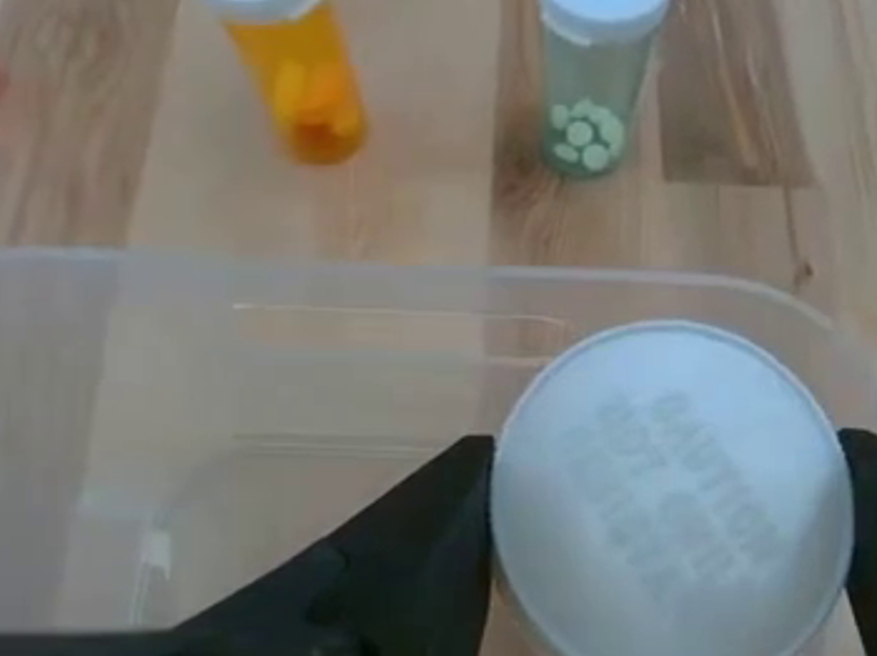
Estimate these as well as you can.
fingertip distance (the white-capped orange bottle at (672, 507)) - 1.6 centimeters
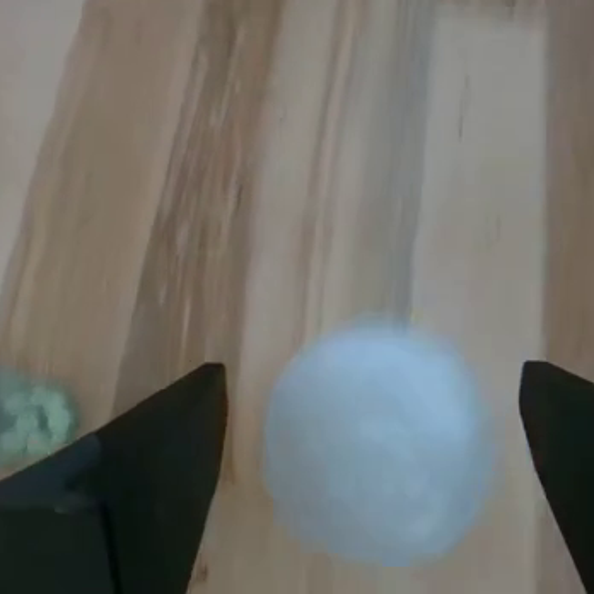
fingertip distance (the white-capped bottle at (378, 441)) - 1.2 centimeters
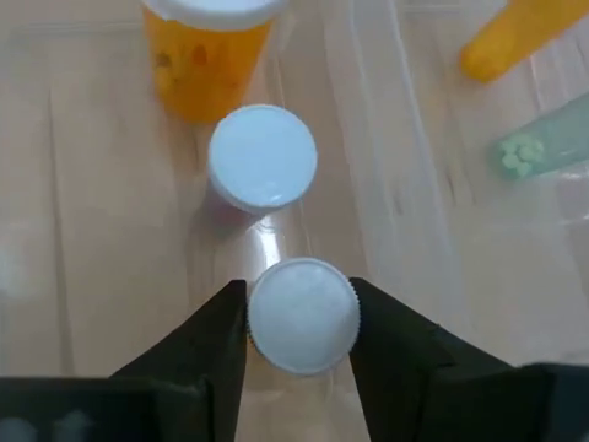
fingertip distance (the white cap at (303, 316)) - 2.0 centimeters
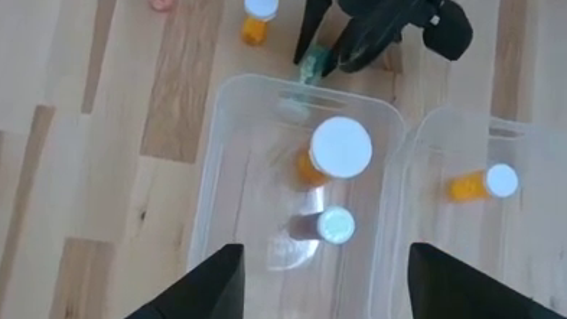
fingertip distance (the orange bottle at (338, 152)) - 23.3 centimeters
